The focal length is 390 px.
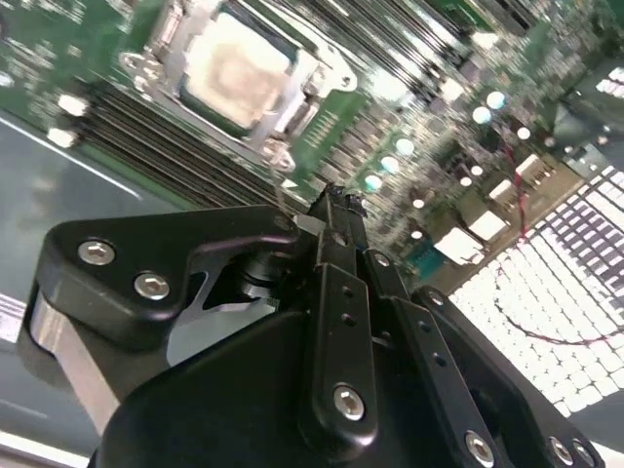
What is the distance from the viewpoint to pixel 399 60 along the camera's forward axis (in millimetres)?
188

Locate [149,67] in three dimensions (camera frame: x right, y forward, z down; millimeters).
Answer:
(-79, 189, -81)

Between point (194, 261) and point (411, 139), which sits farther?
point (411, 139)

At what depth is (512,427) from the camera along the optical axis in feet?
0.276

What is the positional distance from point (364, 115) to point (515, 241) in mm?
104

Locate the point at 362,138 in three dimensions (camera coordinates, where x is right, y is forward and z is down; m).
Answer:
(0.028, 0.209, -0.050)

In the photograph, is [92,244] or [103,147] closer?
[92,244]

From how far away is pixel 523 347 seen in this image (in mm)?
169

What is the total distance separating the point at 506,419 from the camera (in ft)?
0.284

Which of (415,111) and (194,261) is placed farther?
(415,111)

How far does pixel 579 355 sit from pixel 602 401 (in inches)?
0.72

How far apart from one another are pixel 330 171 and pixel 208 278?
0.136 m

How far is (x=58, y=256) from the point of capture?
0.214 ft

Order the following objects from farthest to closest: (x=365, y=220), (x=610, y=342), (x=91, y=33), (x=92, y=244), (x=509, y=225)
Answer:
(x=365, y=220)
(x=509, y=225)
(x=91, y=33)
(x=610, y=342)
(x=92, y=244)

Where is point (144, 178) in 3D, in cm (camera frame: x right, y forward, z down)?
(-9.7, 22.7, -3.1)

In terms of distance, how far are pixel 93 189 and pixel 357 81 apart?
0.154 metres

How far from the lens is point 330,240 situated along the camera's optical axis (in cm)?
11.7

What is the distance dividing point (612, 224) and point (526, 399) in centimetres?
11.8

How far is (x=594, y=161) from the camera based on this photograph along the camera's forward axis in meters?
0.184

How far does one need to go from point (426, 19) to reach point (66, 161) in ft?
0.659

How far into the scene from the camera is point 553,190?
0.645 feet

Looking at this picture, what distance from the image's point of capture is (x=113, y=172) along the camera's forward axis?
22.5 cm

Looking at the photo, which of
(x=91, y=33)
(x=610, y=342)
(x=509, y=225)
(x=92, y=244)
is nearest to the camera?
(x=92, y=244)
